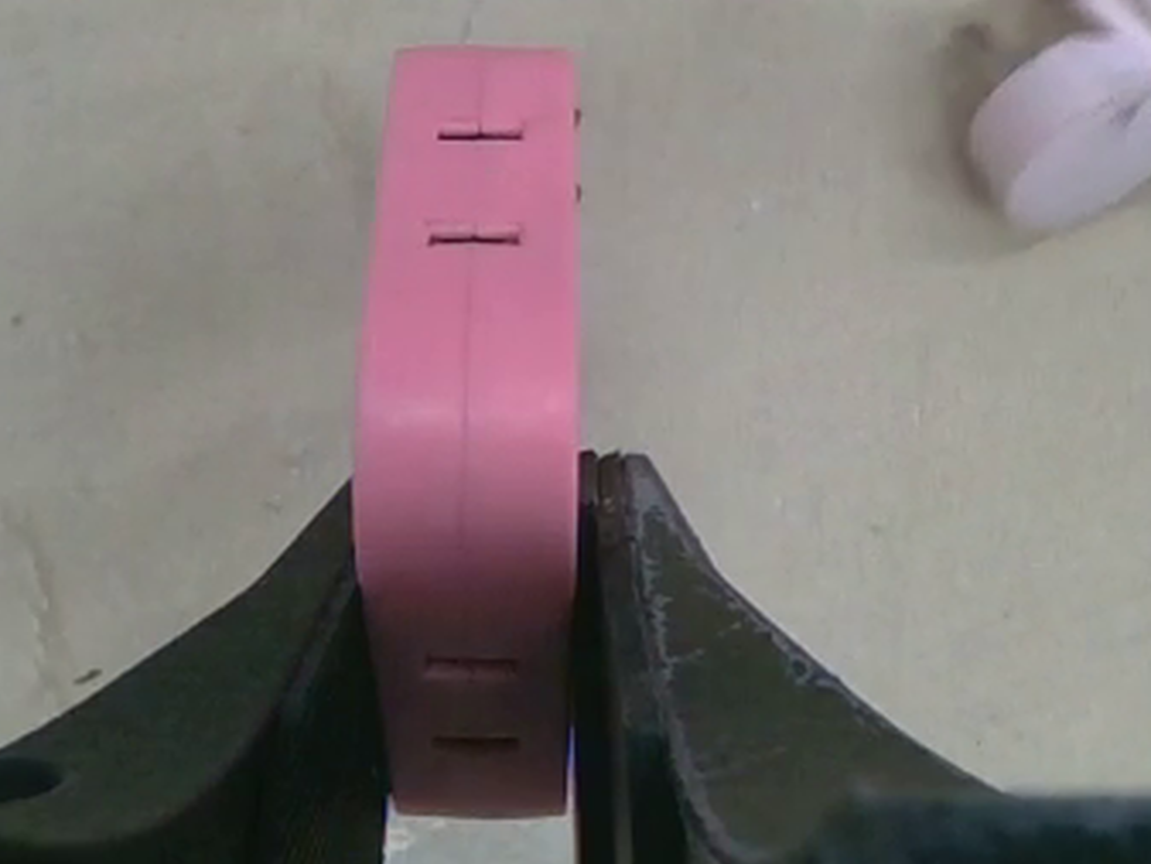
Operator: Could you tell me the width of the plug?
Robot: About 0.035 m
